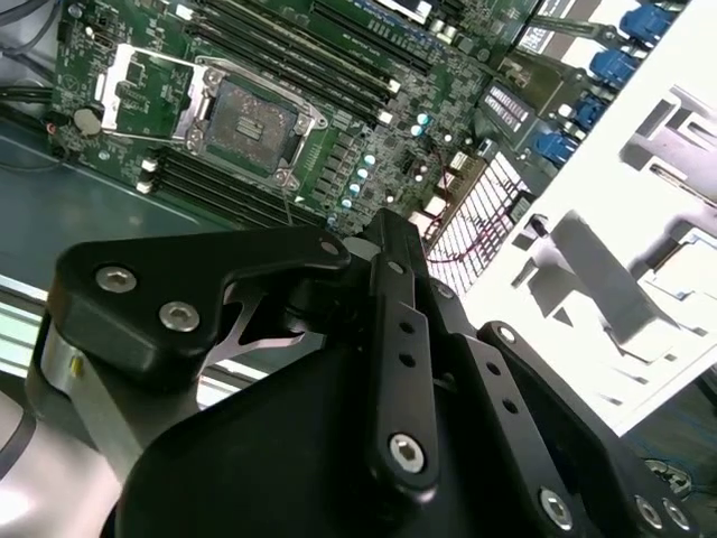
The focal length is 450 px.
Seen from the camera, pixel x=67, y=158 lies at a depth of 351 millimetres.
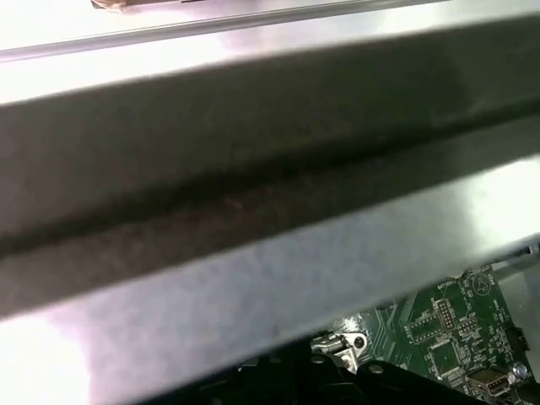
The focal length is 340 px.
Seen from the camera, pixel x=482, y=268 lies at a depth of 197 millimetres.
